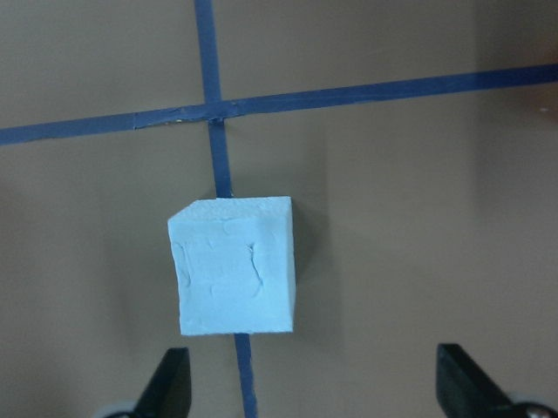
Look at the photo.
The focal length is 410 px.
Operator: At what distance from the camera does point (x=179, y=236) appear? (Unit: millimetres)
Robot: It's about 194 millimetres away.
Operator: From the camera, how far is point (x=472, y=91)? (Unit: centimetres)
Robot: Somewhere near 23 centimetres.
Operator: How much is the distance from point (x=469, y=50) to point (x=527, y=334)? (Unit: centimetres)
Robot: The distance is about 18 centimetres.
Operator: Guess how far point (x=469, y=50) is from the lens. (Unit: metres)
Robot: Point (x=469, y=50) sits about 0.22 metres away.
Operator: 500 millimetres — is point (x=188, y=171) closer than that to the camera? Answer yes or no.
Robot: yes
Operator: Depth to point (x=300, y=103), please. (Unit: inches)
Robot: About 9 inches from the camera.
